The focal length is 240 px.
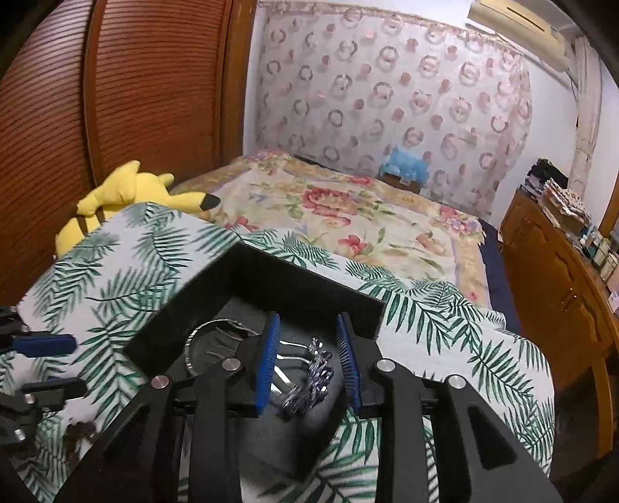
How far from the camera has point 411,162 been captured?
162.7 centimetres

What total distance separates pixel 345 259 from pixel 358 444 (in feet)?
1.951

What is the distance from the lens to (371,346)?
0.307 ft

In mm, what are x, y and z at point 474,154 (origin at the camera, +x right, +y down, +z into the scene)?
(1281, -817, 1367)

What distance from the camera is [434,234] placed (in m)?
0.925

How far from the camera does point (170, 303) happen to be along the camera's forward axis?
13.8 centimetres

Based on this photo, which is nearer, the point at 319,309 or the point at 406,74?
the point at 319,309

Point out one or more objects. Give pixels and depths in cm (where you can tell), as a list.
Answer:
- thin silver hoop [194, 341]
- band [79, 431]
- silver hair comb [310, 375]: 15.7 cm

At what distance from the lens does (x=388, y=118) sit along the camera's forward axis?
1537 millimetres

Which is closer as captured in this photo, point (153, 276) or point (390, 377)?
point (390, 377)

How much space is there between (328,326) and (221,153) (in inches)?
51.36

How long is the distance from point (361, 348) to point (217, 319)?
141 mm

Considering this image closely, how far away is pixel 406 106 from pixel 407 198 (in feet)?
3.072

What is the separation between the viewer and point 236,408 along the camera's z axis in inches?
2.45

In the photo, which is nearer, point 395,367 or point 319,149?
point 395,367

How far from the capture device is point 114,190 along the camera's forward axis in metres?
0.447

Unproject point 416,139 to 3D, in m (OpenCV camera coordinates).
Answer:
(0.841, -0.953, 1.549)

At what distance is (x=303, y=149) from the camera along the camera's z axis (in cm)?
194.2
